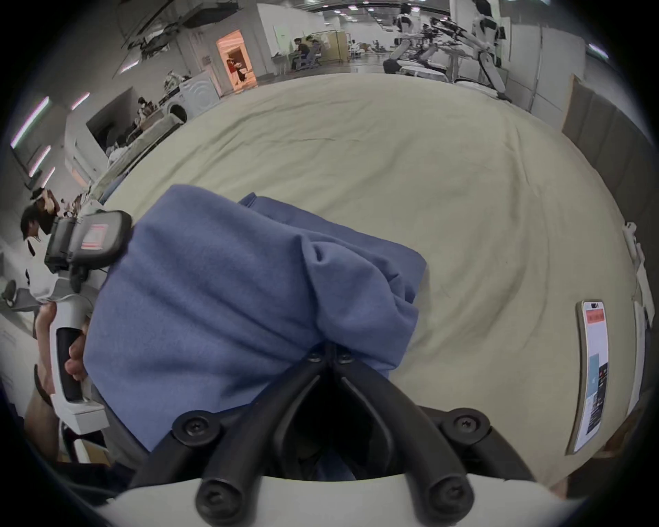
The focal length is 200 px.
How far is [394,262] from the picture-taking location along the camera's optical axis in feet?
0.352

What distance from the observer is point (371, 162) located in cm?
17.8

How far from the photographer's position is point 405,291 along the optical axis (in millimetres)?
104

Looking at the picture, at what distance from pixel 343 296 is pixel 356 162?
15.1 cm

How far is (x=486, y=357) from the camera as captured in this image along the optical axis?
8.6 cm

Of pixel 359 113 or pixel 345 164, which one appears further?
pixel 359 113

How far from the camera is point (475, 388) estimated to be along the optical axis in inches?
3.11

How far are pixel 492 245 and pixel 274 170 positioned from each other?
22.1 cm

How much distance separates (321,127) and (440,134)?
0.553 ft

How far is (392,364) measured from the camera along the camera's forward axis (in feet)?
0.291

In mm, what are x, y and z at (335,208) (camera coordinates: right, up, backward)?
(5, 44, -152)

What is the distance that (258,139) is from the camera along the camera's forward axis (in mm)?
252

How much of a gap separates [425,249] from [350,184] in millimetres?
87

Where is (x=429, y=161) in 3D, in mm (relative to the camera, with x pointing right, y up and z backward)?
(106, 108, -170)

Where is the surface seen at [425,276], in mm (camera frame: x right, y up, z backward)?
(63, -8, -119)

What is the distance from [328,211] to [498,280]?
0.141m

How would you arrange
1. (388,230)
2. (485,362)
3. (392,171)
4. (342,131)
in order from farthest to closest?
1. (342,131)
2. (392,171)
3. (388,230)
4. (485,362)

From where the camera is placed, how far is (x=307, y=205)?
0.158m

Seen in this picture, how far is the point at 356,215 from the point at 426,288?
7.4 centimetres

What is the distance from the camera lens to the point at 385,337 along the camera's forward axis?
87 mm

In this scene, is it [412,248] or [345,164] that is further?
[345,164]

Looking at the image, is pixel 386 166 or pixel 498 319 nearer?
pixel 498 319

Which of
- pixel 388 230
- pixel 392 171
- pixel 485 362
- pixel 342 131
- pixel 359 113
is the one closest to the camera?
pixel 485 362
